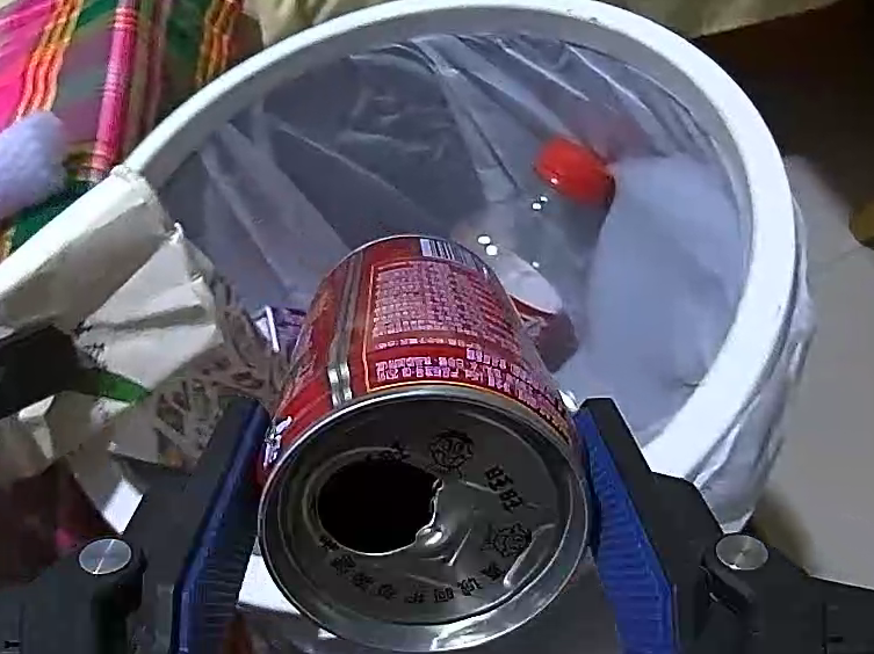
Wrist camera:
From the lens, the red can near (x=426, y=510) is about 4.2 inches away.
A grasp on the red can near (x=426, y=510) requires a jaw opening of about 1.8 inches.
